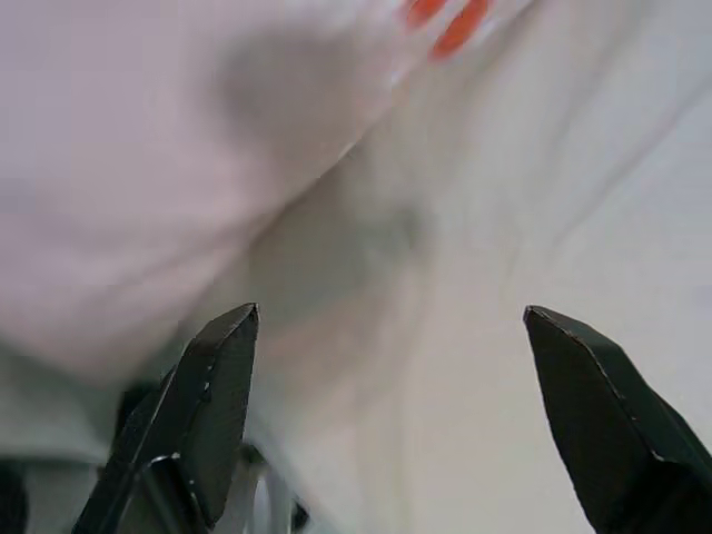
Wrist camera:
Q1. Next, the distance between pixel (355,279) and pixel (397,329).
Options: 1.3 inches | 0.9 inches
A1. 1.3 inches

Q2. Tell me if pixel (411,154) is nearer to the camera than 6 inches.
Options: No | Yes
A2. No

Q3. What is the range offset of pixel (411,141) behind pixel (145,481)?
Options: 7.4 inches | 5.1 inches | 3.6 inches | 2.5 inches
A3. 7.4 inches

